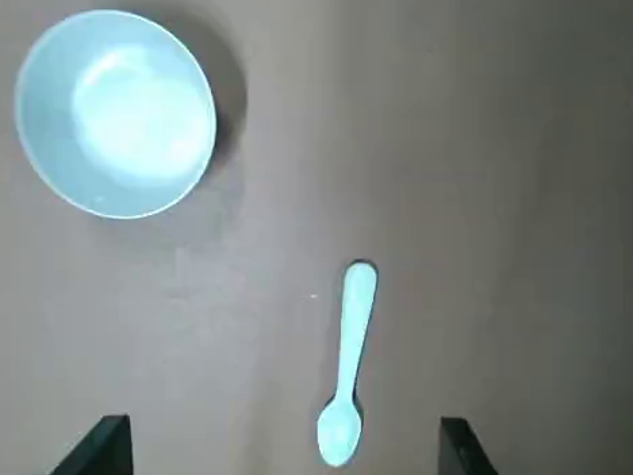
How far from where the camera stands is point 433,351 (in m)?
0.39

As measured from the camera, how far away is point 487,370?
38.6cm

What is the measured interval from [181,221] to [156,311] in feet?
0.24

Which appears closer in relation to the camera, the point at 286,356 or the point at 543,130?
the point at 543,130

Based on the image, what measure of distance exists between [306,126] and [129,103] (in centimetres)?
11.9

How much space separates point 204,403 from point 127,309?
0.09m

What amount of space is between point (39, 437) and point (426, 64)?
40.7 cm

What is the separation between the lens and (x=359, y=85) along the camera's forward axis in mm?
349

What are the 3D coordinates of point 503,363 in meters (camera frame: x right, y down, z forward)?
(0.138, 0.093, 0.384)

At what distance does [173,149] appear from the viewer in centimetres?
35.5

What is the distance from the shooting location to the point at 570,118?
1.140 feet

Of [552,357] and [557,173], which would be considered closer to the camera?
[557,173]

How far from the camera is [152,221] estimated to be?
374 mm

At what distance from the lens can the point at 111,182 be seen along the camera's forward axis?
1.169 ft

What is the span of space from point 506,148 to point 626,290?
0.14 metres

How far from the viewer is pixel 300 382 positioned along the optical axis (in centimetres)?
39.4

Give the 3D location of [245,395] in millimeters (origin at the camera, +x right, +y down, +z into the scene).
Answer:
(-54, 121, 398)

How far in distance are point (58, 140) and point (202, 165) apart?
99mm

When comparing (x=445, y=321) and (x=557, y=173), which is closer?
(x=557, y=173)

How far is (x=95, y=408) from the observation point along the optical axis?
406 mm

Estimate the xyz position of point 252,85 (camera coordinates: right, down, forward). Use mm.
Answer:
(-43, -101, 352)
